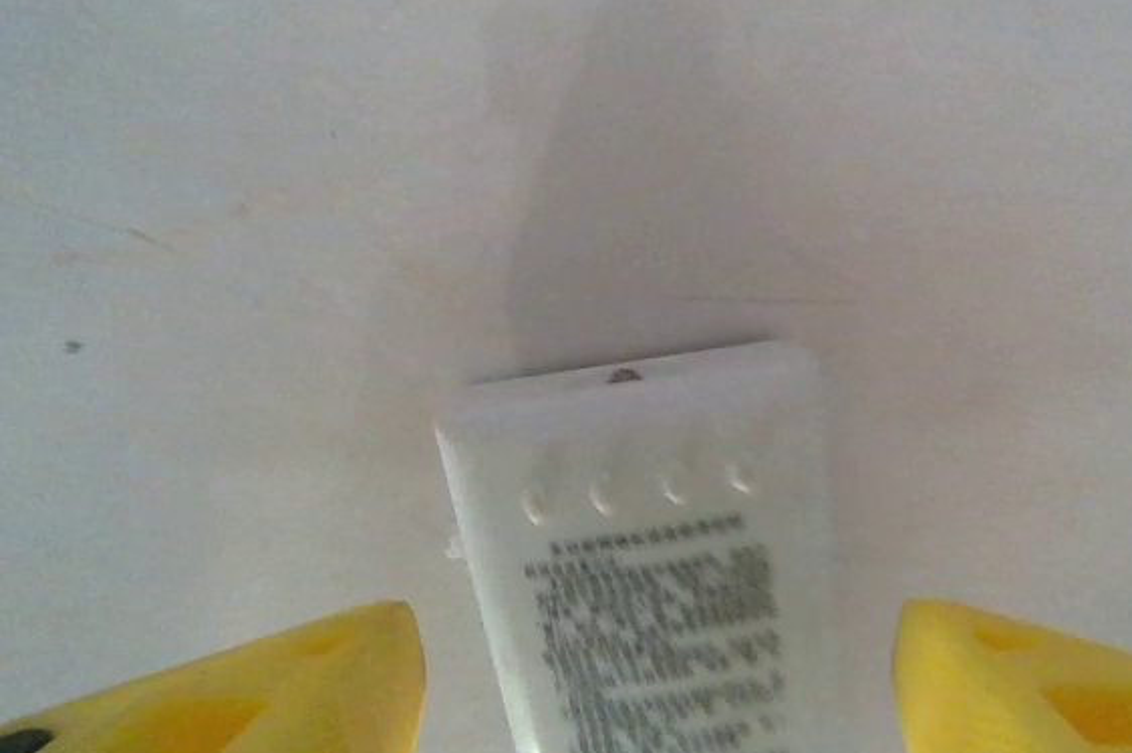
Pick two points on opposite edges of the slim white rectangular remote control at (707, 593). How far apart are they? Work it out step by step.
Actual size ≈ 4.6 cm
Opposite edges: (481, 611), (831, 584)
Apparent size = sqrt((831 - 481)^2 + (611 - 584)^2) = 351 px
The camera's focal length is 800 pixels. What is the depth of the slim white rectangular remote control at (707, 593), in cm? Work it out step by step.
Depth = focal length * actual size / apparent size = 800 * 4.6 / 351 = 10.5 cm
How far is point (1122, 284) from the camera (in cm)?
11.0
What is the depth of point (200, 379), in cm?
10.8
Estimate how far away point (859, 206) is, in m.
0.105
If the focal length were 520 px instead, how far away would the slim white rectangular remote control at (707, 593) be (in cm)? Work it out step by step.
Depth = focal length * actual size / apparent size = 520 * 4.6 / 351 = 6.8 cm
